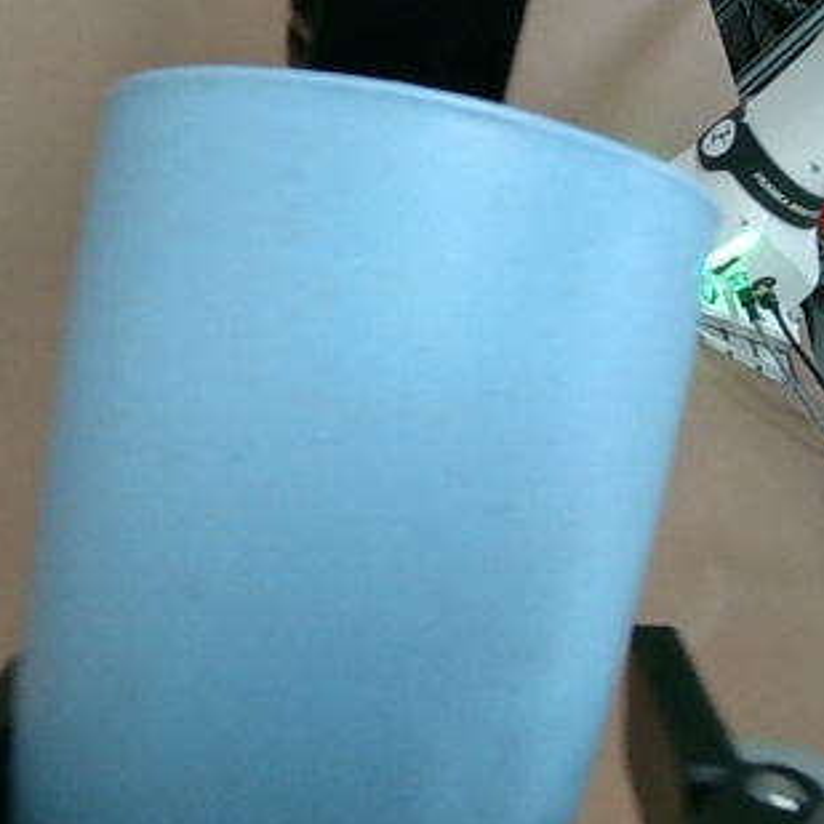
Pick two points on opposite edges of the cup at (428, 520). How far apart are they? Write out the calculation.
Real span ≈ 6.7 cm
Opposite edges: (49, 463), (645, 553)
Span in pixels = √((645 − 49)² + (553 − 463)²) = 603 px
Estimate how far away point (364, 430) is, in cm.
9.6
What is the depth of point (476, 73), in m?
0.12
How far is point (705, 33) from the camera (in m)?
1.43
